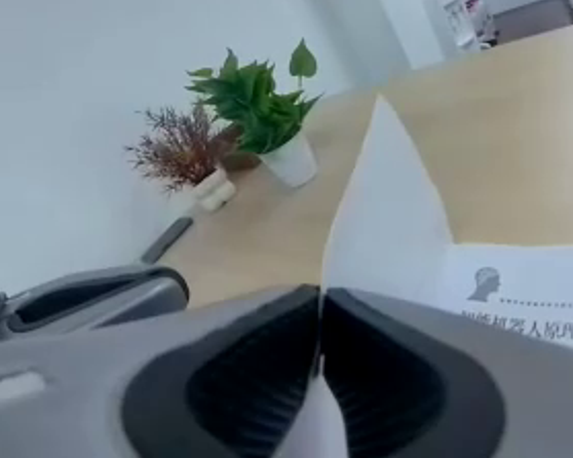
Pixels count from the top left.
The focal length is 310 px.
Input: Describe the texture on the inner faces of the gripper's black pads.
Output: Ribbed, with parallel ridges
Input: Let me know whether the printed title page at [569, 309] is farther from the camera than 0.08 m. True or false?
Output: true
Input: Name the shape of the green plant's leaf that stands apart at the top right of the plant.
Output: Heart-shaped
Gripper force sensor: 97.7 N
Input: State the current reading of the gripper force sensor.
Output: The gripper force sensor reads 97.7 N.
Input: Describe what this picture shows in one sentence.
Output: A gripper with black ribbed pads pinches a sheet of white paper above a light wooden table, with a green plant in a white pot and a reddish-brown plant behind it.
